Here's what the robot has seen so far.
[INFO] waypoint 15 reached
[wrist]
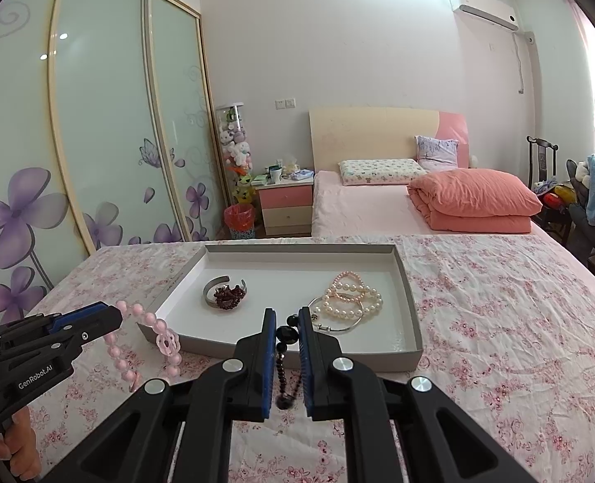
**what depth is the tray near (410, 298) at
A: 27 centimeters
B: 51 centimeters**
A: 27 centimeters

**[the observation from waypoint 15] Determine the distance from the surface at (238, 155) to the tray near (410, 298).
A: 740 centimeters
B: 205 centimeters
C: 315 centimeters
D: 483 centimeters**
B: 205 centimeters

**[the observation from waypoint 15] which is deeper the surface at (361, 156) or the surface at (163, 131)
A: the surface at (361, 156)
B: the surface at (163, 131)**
A: the surface at (361, 156)

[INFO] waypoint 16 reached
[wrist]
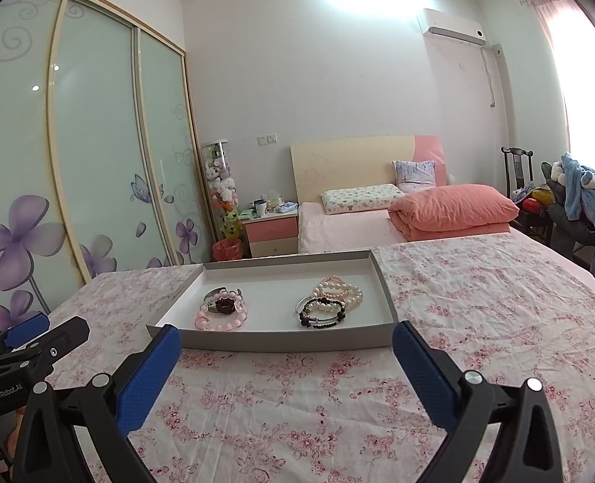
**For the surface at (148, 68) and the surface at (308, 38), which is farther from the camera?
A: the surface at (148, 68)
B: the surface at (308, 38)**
B: the surface at (308, 38)

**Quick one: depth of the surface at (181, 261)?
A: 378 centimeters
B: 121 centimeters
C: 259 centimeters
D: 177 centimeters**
D: 177 centimeters

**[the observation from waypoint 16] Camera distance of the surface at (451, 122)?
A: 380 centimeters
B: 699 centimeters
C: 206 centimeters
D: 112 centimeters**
C: 206 centimeters

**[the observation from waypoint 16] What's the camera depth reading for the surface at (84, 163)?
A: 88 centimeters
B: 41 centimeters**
A: 88 centimeters

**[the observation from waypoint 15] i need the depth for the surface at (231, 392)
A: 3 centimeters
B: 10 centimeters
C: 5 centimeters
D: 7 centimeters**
D: 7 centimeters

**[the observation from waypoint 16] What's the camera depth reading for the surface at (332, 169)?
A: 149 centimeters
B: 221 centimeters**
B: 221 centimeters

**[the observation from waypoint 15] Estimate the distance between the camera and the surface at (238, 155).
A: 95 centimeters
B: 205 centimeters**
B: 205 centimeters

